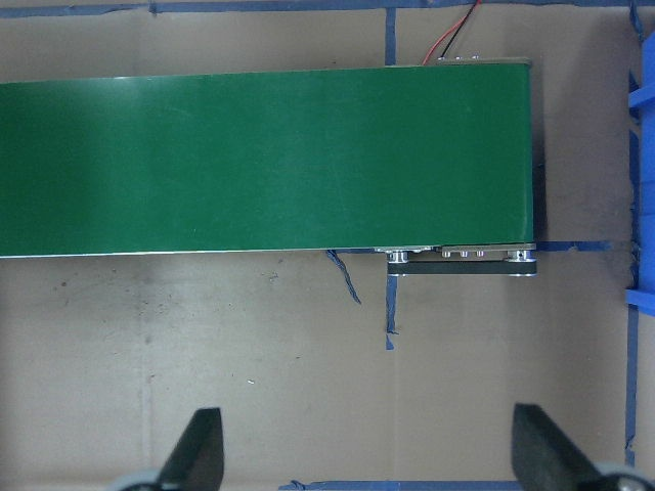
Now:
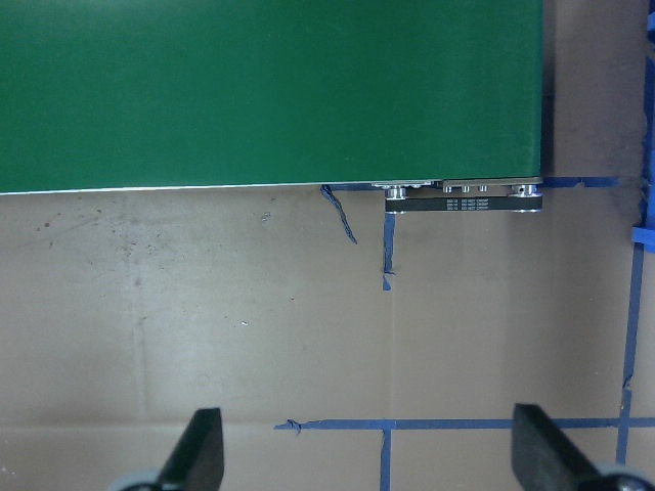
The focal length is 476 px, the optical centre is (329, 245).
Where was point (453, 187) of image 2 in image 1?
[452, 252]
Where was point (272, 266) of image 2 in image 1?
[279, 325]
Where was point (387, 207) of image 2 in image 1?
[389, 269]
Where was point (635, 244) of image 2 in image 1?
[629, 306]
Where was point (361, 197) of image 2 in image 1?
[365, 260]
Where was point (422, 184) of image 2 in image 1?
[422, 249]
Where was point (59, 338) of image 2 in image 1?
[69, 395]
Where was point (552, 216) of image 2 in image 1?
[547, 279]
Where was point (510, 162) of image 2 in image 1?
[504, 229]
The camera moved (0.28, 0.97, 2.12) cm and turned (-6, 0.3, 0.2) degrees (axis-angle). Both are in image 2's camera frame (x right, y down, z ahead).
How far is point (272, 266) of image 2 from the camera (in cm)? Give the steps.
In image 1: (279, 325)
Lens distortion: small
Without the rotation = (279, 325) rotated by (6, -0.3, -0.2) degrees = (277, 275)
Shift in y = 275 − 266 = 9 px, too small to triangulate
Depth by eye ≈ 45.9 cm
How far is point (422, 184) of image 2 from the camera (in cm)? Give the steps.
In image 1: (422, 249)
Lens distortion: small
Without the rotation = (422, 249) rotated by (6, -0.3, -0.2) degrees = (420, 199)
Shift in y = 199 − 184 = 15 px
Pixels from centre = 199 − 245 = -46 px
Depth = (focal length × move down − pixels from centre × move ahead) ÷ shift = (476 × 0.97 − (-46) × 2.12) ÷ 15 = (461.72 − (-97.52)) ÷ 15 = 559.24 ÷ 15 = 37.3 cm
